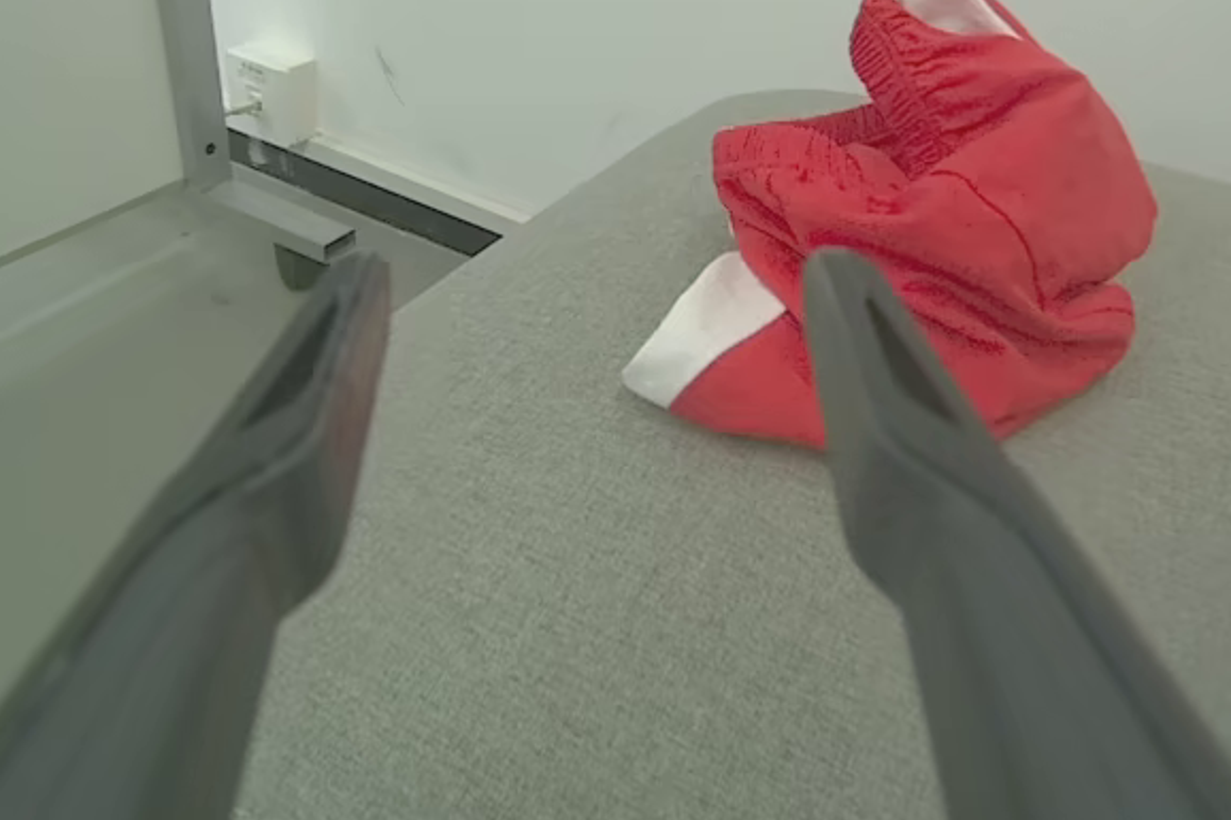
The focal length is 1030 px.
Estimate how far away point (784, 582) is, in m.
0.269
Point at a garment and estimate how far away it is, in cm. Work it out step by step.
Location: (970, 182)
Opposite edges: (751, 127), (1038, 414)
Size in the image = sqrt((1038 - 751)^2 + (414 - 127)^2) = 406 px
True size ≈ 12.6 cm
Distance = focal length * true size / size in the image = 1030 * 12.6 / 406 = 32.0 cm
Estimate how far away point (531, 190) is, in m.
0.942
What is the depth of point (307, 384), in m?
0.088
